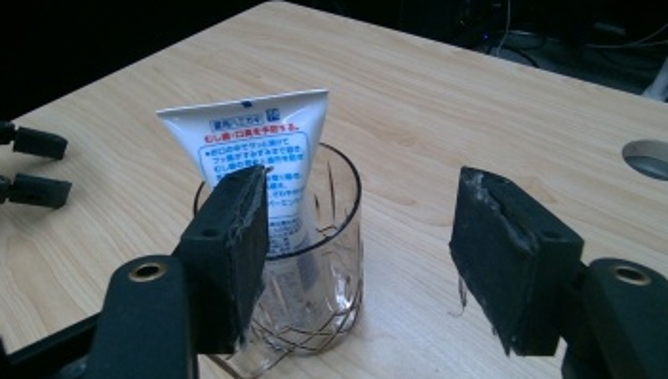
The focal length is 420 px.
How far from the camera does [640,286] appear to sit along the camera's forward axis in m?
0.06

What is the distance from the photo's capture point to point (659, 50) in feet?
5.04

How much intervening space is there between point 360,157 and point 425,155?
0.178 ft

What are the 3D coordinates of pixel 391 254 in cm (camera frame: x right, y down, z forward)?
(3.8, 4.4, 28.1)

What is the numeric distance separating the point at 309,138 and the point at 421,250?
15.7 centimetres

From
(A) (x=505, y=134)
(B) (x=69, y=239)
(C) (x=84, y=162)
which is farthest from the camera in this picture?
(C) (x=84, y=162)

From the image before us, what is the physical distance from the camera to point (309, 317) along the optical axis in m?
0.20

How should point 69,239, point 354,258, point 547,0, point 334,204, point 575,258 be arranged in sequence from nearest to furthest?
point 575,258 < point 354,258 < point 334,204 < point 69,239 < point 547,0

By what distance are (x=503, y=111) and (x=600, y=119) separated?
0.263 feet

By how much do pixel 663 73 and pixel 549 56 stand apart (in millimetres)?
424

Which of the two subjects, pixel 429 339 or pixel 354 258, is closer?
pixel 354 258

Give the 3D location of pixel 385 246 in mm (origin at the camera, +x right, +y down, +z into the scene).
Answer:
(35, 39, 286)

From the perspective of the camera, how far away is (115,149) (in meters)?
0.40

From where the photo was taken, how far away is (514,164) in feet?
1.09

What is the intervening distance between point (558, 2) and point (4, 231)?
5.691ft

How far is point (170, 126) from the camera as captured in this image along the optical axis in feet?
0.49

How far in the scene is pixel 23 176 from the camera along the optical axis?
0.32 metres

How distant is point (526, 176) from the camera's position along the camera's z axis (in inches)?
12.64

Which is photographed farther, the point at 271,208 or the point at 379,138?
the point at 379,138

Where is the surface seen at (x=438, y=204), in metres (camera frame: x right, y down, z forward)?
(0.078, 0.011, 0.309)

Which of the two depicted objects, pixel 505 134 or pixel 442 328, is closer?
pixel 442 328

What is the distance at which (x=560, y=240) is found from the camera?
2.75 inches
